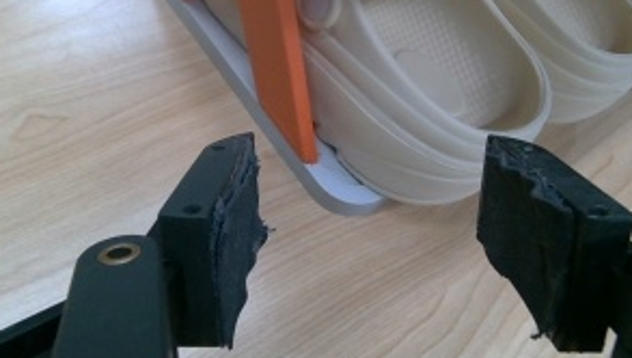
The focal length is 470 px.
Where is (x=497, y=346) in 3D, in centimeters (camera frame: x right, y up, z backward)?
(7.8, -7.2, -20.1)

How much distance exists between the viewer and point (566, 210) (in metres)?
0.073

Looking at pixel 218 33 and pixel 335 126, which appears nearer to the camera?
pixel 335 126

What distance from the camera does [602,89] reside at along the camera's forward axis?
8.83 inches

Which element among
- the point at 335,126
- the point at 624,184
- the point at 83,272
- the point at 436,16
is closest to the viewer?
the point at 83,272

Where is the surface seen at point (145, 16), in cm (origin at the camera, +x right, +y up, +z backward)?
(-8.6, 8.3, -23.6)

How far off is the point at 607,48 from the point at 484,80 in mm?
96

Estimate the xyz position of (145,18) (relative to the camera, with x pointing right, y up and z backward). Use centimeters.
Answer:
(-8.6, 8.2, -23.6)

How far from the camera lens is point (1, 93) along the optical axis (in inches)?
7.73

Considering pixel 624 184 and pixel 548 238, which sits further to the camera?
pixel 624 184

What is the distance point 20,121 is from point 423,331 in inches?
7.39

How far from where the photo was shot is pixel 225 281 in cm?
8.1

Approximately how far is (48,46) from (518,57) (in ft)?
0.691

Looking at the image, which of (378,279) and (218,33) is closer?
(378,279)

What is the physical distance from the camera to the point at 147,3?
9.46 inches

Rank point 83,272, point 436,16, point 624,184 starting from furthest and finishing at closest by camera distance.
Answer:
point 624,184, point 436,16, point 83,272

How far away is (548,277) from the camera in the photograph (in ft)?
0.256

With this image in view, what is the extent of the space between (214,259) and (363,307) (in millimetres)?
129

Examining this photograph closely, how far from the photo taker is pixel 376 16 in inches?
8.67

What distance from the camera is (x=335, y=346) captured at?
183 mm

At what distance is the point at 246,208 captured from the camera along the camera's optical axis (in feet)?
0.308

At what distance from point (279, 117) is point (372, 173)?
0.155 ft

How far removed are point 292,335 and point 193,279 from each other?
0.114 metres
